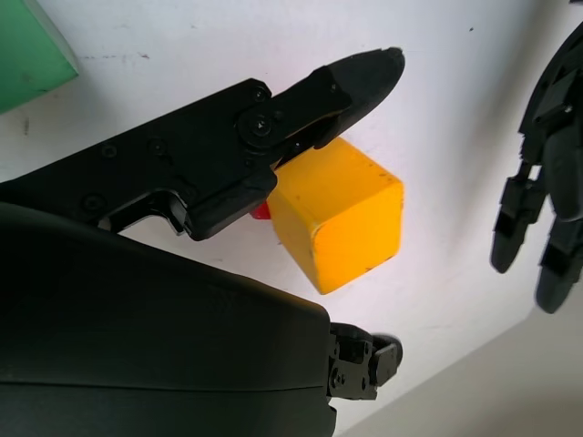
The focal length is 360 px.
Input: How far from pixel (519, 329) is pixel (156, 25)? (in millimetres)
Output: 1227 mm.
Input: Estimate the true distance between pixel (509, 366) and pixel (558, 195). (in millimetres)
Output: 1017 mm.
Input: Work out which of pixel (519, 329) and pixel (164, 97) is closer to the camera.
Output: Pixel (164, 97).
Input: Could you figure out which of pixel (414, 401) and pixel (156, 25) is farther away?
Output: Pixel (414, 401).
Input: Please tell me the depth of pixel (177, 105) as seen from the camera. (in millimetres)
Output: 185 mm.
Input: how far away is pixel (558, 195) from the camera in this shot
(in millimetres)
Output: 202 mm.
